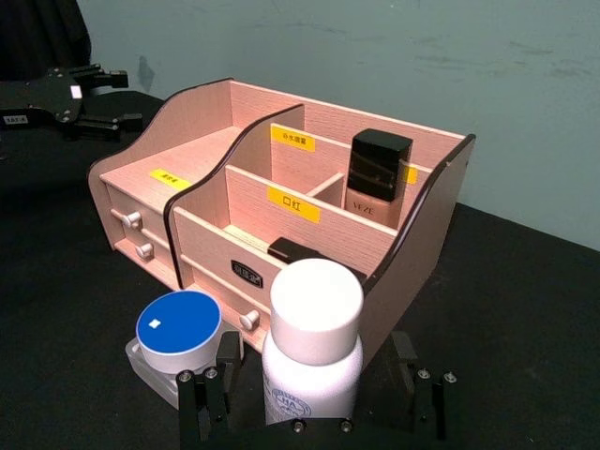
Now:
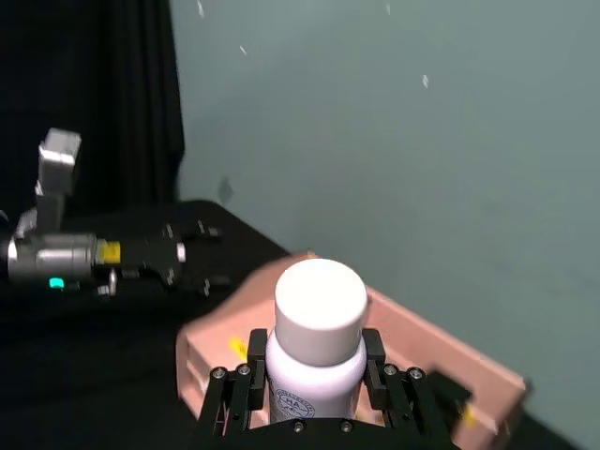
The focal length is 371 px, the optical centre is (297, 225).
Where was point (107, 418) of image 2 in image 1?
[32, 278]
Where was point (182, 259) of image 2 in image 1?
[78, 97]
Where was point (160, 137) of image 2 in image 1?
[53, 21]
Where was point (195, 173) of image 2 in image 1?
[108, 63]
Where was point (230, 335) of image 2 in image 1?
[151, 167]
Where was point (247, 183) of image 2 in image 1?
[166, 54]
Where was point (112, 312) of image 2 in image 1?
[27, 194]
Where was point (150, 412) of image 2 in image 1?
[82, 266]
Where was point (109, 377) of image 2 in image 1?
[30, 245]
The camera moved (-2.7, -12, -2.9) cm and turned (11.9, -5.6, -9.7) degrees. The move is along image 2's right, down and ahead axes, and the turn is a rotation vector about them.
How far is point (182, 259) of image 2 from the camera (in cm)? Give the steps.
Same point in image 1: (78, 97)
Lens distortion: small
Without the rotation = (78, 97) rotated by (-11.9, 5.6, 9.7) degrees = (150, 154)
Parallax in y = 154 - 259 = -105 px
Pixels from centre = 154 - 225 = -71 px
Depth = (focal length × move down - pixels from centre × move ahead) / parallax = (371 × (-12) - (-71) × (-2.9)) / (-105) = (-4452 - 205.9) / (-105) = -4657.9 / (-105) = 44.4 cm
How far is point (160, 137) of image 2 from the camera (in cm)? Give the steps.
Same point in image 1: (53, 21)
Lens distortion: small
Without the rotation = (53, 21) rotated by (-11.9, 5.6, 9.7) degrees = (147, 90)
Parallax in y = 90 - 137 = -47 px
Pixels from centre = 90 - 225 = -135 px
Depth = (focal length × move down - pixels from centre × move ahead) / parallax = (371 × (-12) - (-135) × (-2.9)) / (-47) = (-4452 - 391.5) / (-47) = -4843.5 / (-47) = 103.1 cm
